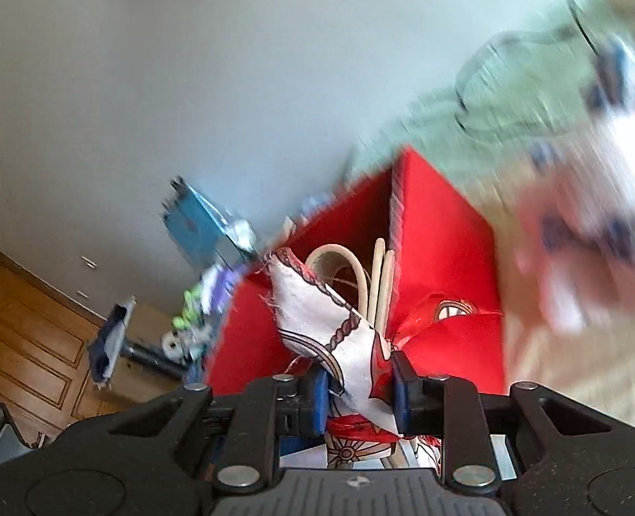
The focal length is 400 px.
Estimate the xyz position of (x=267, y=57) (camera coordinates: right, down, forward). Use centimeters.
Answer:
(-10.4, -38.4, 70.3)

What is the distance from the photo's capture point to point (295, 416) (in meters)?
0.091

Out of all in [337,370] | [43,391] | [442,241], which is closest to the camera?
[337,370]

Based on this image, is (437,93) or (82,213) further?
(82,213)

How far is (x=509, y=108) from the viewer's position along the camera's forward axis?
444 mm

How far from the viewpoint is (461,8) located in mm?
525

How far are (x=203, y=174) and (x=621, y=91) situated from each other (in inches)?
38.87

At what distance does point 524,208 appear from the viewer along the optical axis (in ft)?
0.874

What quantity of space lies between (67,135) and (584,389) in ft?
4.375

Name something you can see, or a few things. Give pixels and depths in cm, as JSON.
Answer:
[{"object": "red box", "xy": [439, 262], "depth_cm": 27.3}]

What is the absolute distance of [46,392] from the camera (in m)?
2.027

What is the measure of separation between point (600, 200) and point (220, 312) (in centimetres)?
88.5

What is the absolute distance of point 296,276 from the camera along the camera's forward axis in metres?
0.111

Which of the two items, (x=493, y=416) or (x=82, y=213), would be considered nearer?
(x=493, y=416)

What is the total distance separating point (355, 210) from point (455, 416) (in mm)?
326

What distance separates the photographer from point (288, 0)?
59.6 centimetres

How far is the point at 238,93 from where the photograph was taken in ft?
2.597

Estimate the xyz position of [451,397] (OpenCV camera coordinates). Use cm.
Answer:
(2.9, 3.1, 8.1)
